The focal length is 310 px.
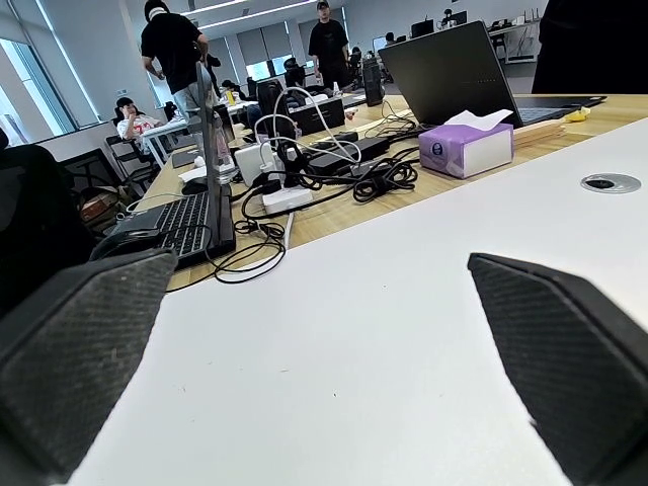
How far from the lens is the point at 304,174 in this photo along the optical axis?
0.597 meters

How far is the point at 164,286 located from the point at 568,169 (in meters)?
0.575

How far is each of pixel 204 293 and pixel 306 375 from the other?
21.3cm

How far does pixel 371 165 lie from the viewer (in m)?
0.639

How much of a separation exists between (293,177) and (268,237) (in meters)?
0.168

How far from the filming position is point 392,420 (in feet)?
0.687

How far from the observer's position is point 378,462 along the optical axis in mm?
190

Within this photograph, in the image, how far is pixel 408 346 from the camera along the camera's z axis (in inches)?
10.17

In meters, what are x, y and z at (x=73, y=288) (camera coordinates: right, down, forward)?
(-0.048, 0.007, 0.060)

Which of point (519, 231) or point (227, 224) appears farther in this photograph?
point (227, 224)

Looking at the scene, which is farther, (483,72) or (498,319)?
(483,72)

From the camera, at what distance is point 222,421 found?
24.1cm

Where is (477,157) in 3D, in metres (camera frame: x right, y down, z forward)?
(0.257, -0.156, 0.511)

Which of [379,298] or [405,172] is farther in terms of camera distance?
[405,172]

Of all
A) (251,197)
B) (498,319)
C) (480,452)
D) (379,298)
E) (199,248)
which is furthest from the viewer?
(251,197)

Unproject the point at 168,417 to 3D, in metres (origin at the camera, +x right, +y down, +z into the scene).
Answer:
(-0.128, 0.138, 0.255)

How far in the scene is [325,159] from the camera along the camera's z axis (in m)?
0.715

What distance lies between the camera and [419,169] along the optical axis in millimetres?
624

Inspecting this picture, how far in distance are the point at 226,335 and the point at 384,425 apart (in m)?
0.191

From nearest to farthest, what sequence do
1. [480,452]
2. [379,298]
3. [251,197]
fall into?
[480,452]
[379,298]
[251,197]

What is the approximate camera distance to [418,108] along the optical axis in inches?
33.41

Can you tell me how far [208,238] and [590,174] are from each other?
0.579 m

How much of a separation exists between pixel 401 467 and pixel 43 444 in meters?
0.191
